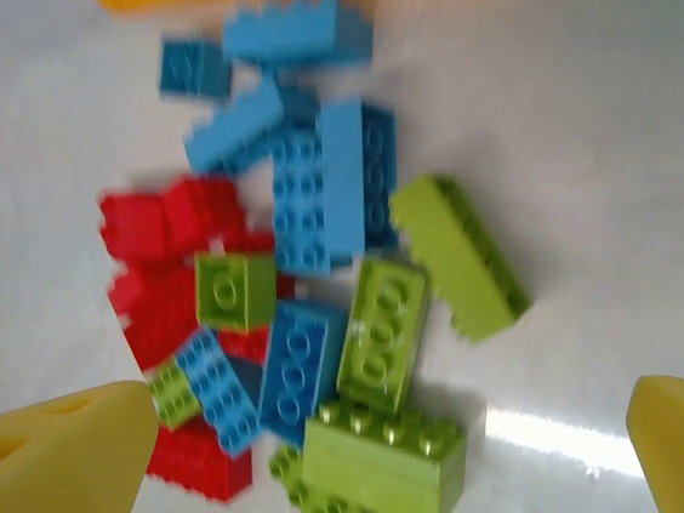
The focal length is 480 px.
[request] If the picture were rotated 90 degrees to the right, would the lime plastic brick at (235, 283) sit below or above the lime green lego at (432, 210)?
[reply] Above.
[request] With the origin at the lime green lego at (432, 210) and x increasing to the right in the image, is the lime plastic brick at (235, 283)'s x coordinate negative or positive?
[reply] Negative.
